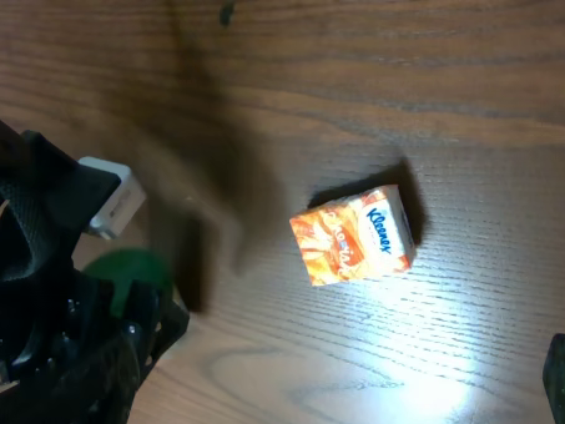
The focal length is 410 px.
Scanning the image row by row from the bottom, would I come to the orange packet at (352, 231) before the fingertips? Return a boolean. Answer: false
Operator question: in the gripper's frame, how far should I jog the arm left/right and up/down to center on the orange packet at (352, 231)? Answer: 1.0 centimeters right / 3.9 centimeters down
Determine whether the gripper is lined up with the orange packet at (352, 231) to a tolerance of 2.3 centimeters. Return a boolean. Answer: false
